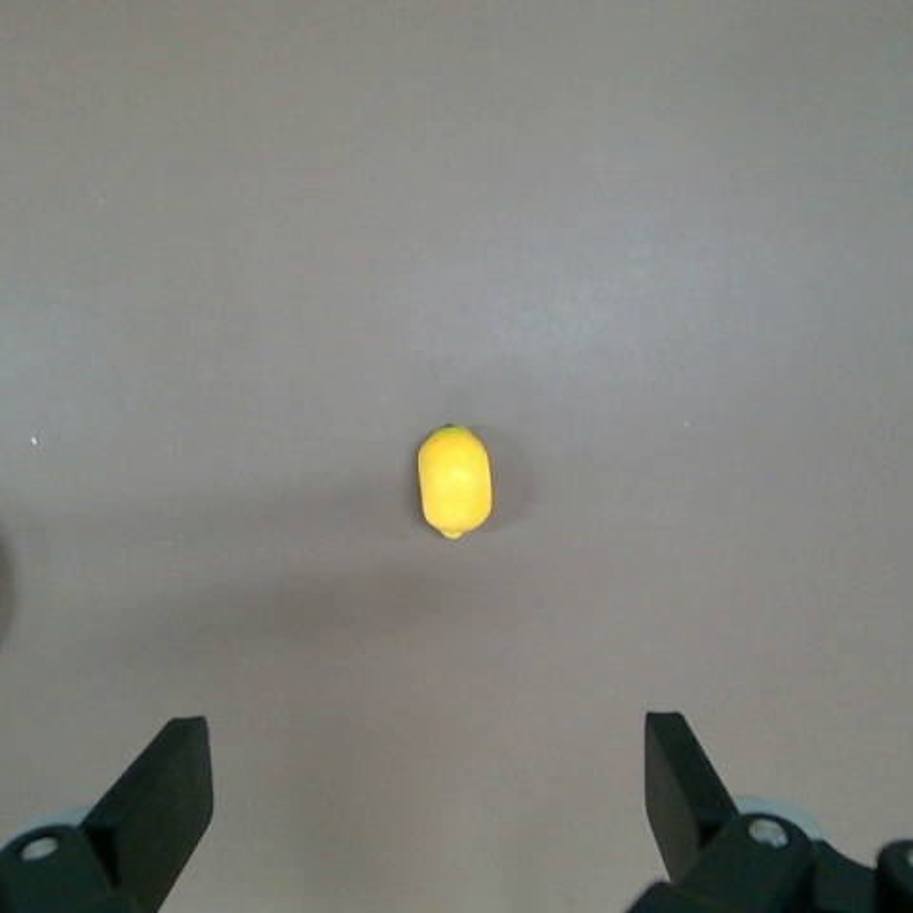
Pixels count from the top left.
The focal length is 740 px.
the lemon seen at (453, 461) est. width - 5.4 cm
